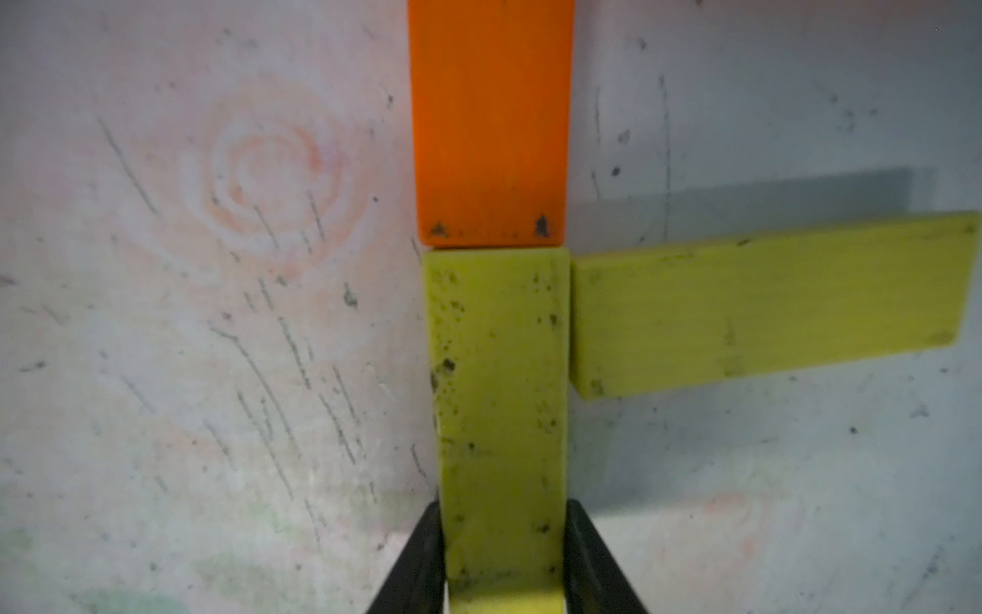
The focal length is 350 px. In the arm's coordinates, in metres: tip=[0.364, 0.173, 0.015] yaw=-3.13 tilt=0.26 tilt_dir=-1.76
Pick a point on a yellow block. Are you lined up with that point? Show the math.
Yellow block: at (513, 535)
Where the gripper would land: (497, 515)
Gap right in the picture ≈ 0.002 m
Gap up in the picture ≈ 0.007 m (measured parallel to the ground, though from here the point appears below the landing spot)
Picture right, in the arm's axes = (cos(yaw), sin(yaw)) = (cos(-3.13), sin(-3.13)) = (-1.000, -0.012)
Picture up, in the arm's axes = (-sin(yaw), cos(yaw)) = (0.012, -1.000)
Move = gap right · picture right + gap up · picture up = 0.002 · (-1.000, -0.012) + 0.007 · (0.012, -1.000) = (-0.002, -0.007) m
Target = tip + move = (0.364, 0.173) + (-0.002, -0.007) = (0.362, 0.166) m
Distance to move = √((-0.002)² + (-0.007)²) = 0.007 m
Lined up (within 0.02 m)? 0.007 < 0.02, so yes
